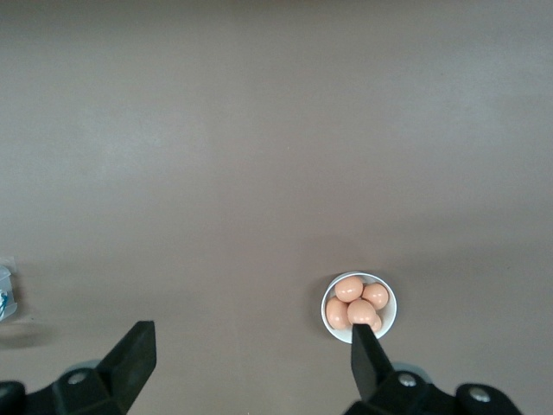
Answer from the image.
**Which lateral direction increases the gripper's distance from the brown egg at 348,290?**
left

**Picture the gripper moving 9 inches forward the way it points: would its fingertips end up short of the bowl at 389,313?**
yep

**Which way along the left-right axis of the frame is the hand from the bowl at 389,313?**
left

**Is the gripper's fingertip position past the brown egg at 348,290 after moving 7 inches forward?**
nope

